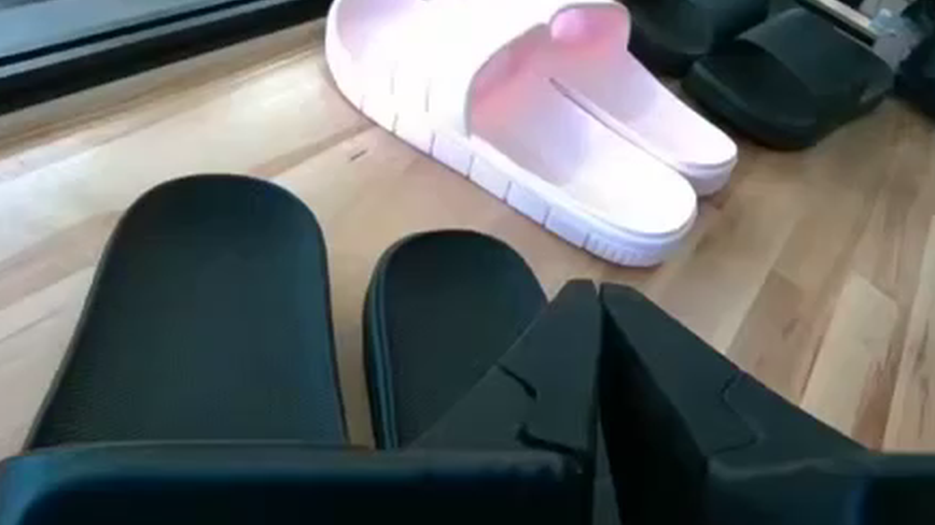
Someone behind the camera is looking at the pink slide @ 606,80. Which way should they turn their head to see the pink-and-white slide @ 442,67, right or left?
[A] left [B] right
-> [A] left
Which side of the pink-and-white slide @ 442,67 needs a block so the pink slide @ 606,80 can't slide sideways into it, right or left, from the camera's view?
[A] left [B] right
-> [B] right
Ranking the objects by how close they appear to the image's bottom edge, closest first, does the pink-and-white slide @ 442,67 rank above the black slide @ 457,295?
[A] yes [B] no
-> [B] no
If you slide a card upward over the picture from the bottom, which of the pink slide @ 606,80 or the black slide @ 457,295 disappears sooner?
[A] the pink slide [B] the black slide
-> [B] the black slide
